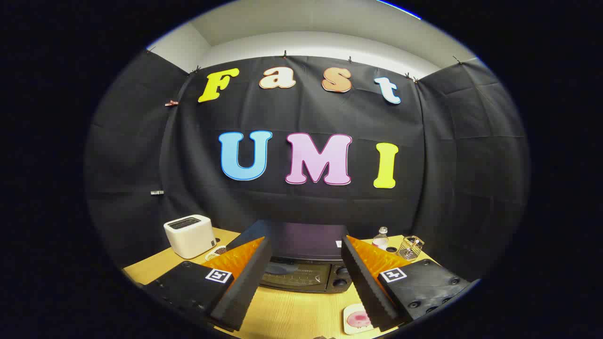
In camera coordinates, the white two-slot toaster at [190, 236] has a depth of 40.4 cm.
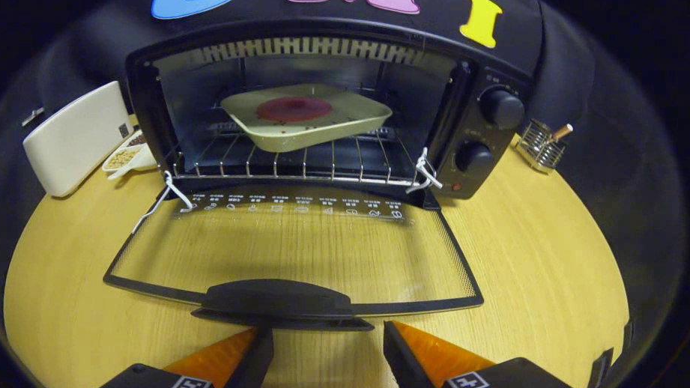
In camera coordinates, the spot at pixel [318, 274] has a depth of 18.3 cm.
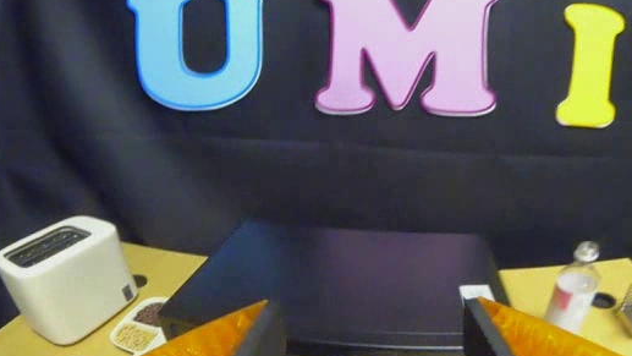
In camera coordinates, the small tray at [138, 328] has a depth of 52.7 cm.
